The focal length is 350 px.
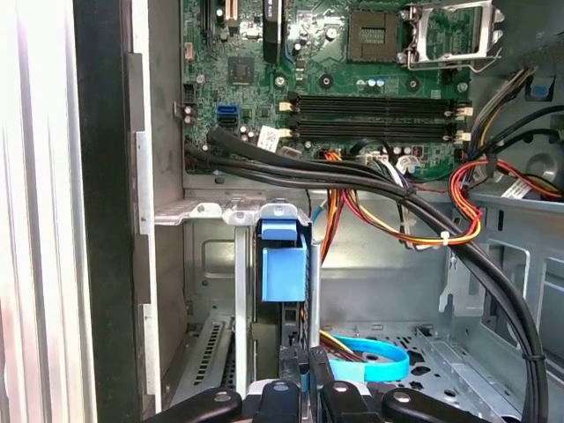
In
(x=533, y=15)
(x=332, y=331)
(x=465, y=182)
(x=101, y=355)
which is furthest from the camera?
(x=332, y=331)

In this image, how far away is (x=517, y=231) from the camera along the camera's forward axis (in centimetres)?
24.4

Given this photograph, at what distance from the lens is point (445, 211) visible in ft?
1.05

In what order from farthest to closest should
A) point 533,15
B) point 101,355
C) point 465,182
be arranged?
point 465,182 → point 533,15 → point 101,355

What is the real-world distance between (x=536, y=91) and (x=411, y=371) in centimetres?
27.1

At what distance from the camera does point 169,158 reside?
0.874 feet

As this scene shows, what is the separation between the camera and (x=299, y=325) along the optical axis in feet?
0.59

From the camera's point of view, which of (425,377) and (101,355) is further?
(425,377)

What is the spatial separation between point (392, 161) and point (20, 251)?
0.849ft

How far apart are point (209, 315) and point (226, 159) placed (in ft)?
0.53

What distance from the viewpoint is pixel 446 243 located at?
22.7cm

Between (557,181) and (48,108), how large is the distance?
392 mm

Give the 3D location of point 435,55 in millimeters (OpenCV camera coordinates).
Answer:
(131, -136, 295)

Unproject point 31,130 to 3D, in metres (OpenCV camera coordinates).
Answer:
(-0.103, -0.035, 0.142)

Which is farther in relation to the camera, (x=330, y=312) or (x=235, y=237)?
(x=330, y=312)

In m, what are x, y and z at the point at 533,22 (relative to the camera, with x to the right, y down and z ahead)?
(0.174, -0.133, 0.238)

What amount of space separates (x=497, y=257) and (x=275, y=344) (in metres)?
0.26

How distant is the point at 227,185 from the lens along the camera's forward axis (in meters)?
0.31

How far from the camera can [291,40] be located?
29.0 centimetres

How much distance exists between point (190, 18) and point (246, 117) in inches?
3.63

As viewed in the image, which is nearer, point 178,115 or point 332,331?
point 178,115

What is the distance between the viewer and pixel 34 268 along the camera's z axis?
148mm

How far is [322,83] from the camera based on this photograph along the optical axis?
295mm
